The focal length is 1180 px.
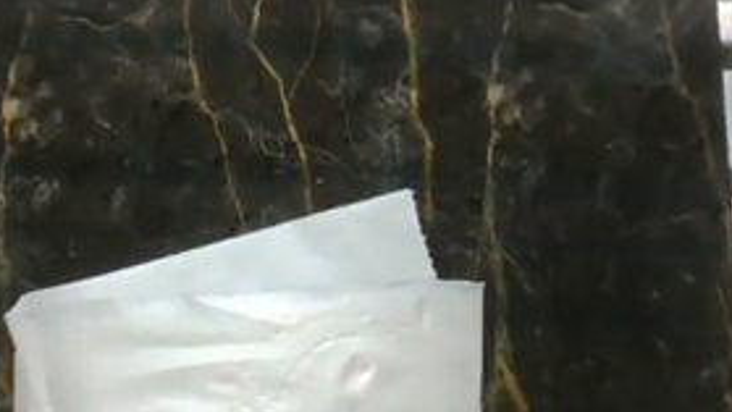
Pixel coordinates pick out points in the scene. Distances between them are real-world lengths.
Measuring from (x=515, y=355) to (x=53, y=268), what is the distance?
13.6 cm

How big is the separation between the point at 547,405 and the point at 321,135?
102 mm

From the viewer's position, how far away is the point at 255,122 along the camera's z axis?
0.344 m

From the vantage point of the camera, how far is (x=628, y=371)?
354 millimetres

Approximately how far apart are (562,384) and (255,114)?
4.67 inches

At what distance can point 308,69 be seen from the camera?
347 mm

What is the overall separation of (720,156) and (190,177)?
0.158 metres

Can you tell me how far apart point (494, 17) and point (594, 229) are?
6.9 centimetres

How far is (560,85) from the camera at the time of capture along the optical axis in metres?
0.356

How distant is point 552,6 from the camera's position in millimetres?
357

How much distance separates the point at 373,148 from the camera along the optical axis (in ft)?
1.142

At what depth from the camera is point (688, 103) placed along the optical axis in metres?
0.361

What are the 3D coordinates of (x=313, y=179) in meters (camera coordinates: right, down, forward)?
(-0.015, -0.008, 0.345)

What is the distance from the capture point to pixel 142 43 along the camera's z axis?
1.120 ft

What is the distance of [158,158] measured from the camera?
34.0 centimetres

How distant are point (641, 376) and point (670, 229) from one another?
0.144 ft

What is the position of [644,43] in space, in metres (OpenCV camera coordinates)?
(0.083, -0.049, 0.360)

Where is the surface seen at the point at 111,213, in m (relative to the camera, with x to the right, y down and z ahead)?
(-0.073, 0.002, 0.338)
